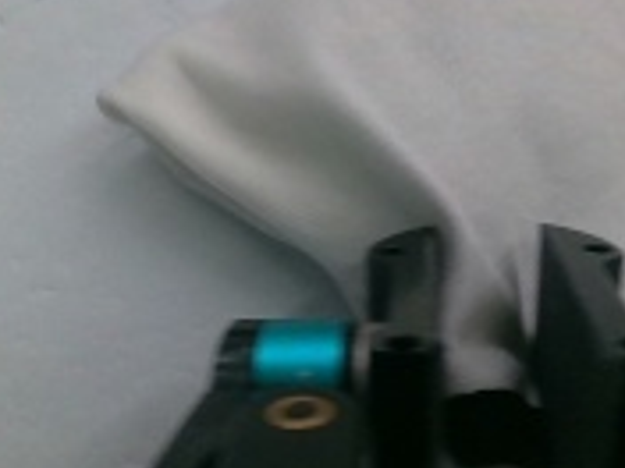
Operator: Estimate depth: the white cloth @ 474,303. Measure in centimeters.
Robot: 9.7
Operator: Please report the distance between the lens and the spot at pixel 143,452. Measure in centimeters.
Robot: 10.3
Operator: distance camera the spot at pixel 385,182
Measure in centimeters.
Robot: 10.5
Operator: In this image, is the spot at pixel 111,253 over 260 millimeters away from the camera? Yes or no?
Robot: no
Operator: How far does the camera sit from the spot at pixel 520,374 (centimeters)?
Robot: 9.5
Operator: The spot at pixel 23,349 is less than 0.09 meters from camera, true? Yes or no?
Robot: no
